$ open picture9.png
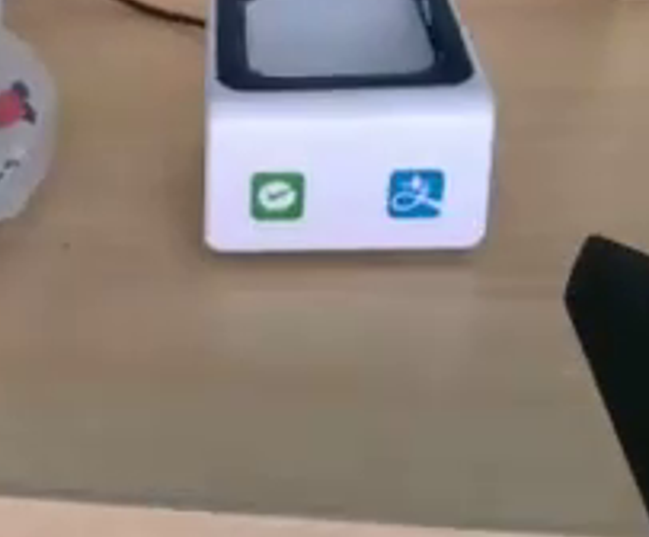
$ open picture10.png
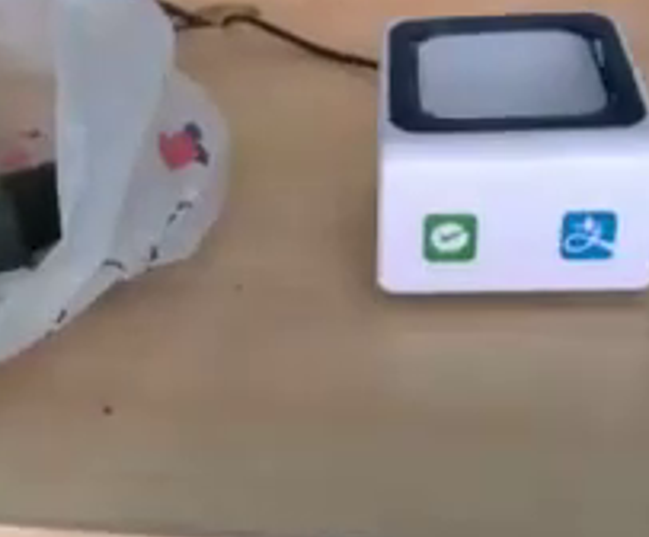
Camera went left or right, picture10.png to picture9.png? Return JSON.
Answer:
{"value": "right"}
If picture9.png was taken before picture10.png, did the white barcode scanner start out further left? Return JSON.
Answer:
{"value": "yes"}
